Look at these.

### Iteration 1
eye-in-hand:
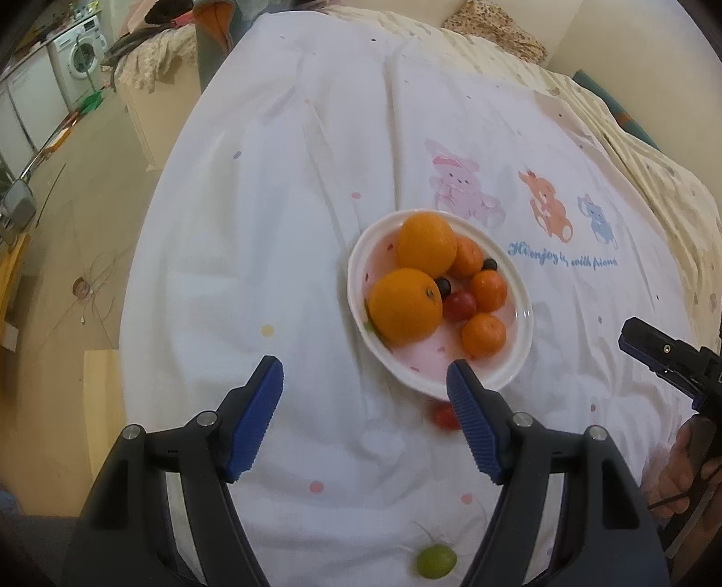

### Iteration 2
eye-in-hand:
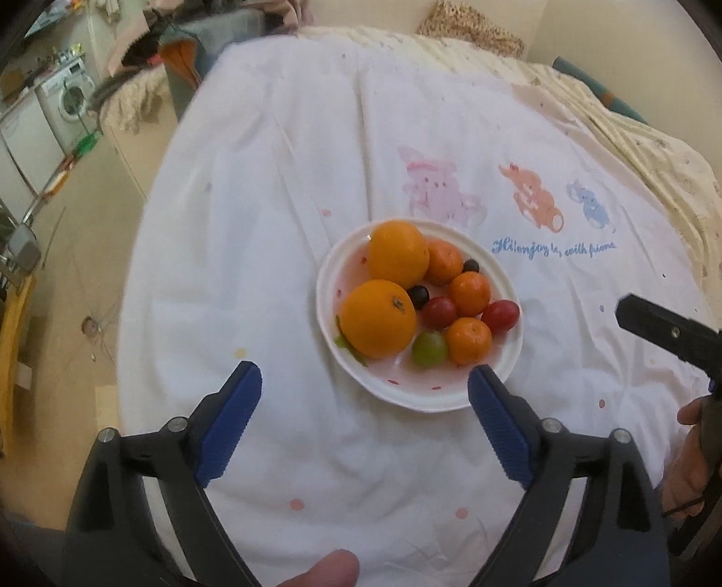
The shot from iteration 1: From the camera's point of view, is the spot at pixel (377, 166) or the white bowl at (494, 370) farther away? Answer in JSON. {"estimate": "spot at pixel (377, 166)"}
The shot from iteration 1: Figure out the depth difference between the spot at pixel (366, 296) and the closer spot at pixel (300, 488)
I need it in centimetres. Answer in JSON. {"estimate_cm": 7.5}
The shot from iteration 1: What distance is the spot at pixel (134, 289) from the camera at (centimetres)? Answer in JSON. {"estimate_cm": 21.2}
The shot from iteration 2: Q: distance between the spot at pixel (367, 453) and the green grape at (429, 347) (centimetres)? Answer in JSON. {"estimate_cm": 9.9}
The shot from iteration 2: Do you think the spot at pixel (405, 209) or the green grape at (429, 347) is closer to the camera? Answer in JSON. {"estimate": "green grape at (429, 347)"}
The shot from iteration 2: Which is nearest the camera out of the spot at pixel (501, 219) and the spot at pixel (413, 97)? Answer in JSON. {"estimate": "spot at pixel (501, 219)"}
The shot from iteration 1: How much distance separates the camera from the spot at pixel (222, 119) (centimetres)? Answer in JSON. {"estimate_cm": 25.7}
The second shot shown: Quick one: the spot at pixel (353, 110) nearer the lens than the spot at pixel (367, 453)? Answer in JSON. {"estimate": false}
